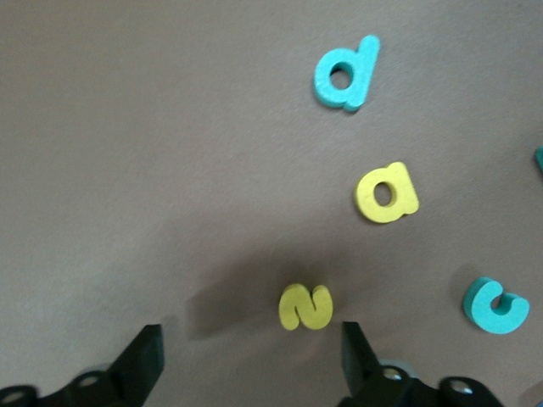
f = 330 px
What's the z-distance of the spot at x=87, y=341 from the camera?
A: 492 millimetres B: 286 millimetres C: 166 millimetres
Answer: C
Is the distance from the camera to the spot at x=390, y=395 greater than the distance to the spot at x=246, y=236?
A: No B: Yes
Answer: A
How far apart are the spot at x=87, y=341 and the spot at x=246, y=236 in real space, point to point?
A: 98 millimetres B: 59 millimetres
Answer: A
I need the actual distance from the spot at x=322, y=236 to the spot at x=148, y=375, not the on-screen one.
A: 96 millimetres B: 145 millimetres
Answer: A
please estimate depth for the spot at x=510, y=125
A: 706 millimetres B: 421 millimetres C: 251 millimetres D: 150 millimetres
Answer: D
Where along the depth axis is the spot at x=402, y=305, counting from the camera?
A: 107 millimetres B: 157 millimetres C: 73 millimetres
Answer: B
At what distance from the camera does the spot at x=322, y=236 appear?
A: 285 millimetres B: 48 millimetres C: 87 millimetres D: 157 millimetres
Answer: D
